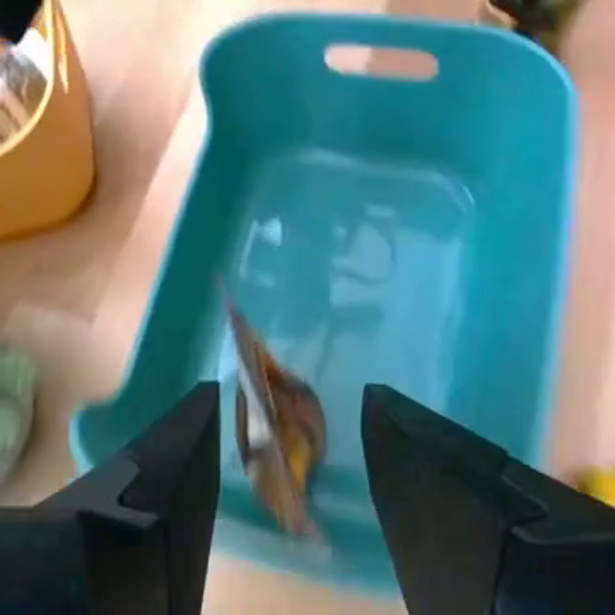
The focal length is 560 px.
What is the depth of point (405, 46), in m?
0.229
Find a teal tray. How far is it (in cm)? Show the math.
Pixel: (530, 204)
Edge pixels: (176, 224), (556, 359)
Span in pixels = sqrt((556 - 176)^2 + (359 - 224)^2) = 403 px
True span: about 15.1 cm
Depth = focal length * true span / span in pixels = 560 * 15.1 / 403 = 21.0 cm
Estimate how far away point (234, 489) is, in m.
0.238
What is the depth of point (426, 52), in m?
0.229
